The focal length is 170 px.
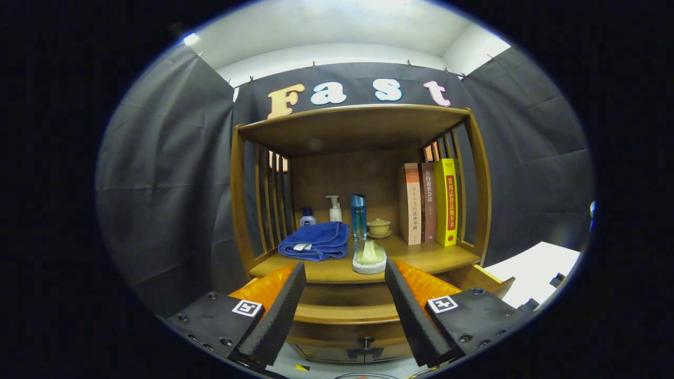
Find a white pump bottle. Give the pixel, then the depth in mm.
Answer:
(335, 209), 643 mm

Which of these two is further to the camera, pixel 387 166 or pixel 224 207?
pixel 224 207

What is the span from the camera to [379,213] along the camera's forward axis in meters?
0.666

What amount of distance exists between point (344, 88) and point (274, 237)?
3.611 feet

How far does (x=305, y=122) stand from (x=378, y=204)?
448 mm

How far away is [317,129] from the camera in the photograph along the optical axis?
0.407 metres

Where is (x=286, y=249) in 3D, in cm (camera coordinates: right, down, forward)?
(-15.2, 17.0, 44.2)

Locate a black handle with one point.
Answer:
(365, 347)

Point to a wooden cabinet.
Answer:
(476, 173)

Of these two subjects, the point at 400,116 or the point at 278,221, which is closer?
the point at 400,116

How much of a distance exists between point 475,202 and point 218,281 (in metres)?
1.623

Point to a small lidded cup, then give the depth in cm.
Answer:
(378, 227), 57.9 cm

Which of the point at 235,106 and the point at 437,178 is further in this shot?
the point at 235,106

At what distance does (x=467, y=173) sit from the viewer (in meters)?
0.803

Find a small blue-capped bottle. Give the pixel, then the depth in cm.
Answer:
(307,217), 64.6 cm

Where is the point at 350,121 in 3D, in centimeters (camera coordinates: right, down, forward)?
(2.2, -20.4, 37.5)

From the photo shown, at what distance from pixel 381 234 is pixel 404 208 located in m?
0.131

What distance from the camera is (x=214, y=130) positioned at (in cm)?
85.7

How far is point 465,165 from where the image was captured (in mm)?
803

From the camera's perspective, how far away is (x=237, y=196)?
0.342 m

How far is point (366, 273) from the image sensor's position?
1.079ft

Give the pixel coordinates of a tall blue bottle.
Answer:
(358, 217)

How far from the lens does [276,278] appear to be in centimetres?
10.9
